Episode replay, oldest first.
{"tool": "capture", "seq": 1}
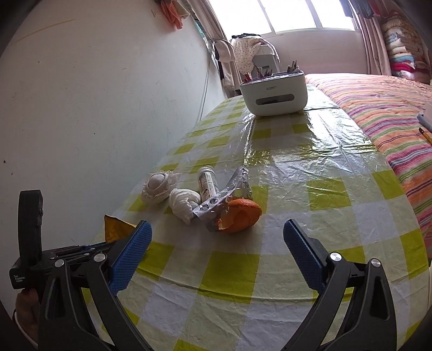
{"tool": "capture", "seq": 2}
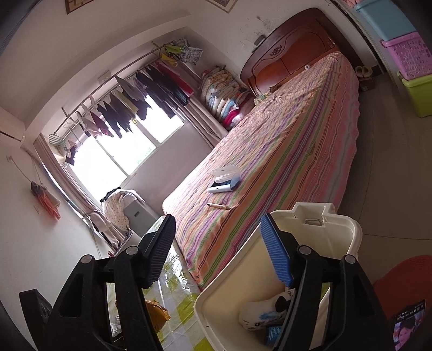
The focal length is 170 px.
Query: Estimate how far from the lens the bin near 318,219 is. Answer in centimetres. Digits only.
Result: 19.3
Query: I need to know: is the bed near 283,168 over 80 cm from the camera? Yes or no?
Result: no
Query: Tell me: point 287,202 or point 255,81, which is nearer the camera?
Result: point 287,202
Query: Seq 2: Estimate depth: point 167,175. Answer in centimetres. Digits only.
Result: 282.2
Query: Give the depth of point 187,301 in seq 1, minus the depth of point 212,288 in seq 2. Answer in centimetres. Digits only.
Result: -8.4
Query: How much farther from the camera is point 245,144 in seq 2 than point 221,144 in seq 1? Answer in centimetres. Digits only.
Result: 38.2
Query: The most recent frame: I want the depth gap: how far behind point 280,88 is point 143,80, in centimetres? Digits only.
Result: 45.1
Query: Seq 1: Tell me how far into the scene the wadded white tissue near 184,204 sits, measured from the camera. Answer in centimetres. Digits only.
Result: 21.2
